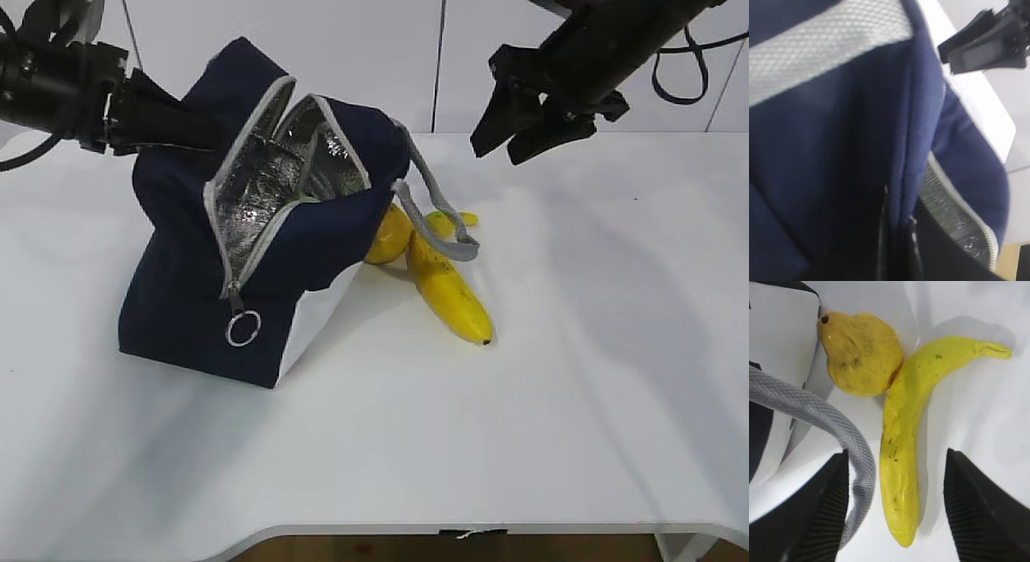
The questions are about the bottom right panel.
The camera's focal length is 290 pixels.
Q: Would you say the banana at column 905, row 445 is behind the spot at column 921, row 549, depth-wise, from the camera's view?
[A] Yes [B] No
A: [B] No
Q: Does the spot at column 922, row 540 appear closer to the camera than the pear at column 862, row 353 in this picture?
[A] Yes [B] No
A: [B] No
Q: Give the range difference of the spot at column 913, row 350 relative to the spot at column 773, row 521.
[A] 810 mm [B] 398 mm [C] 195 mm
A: [C] 195 mm
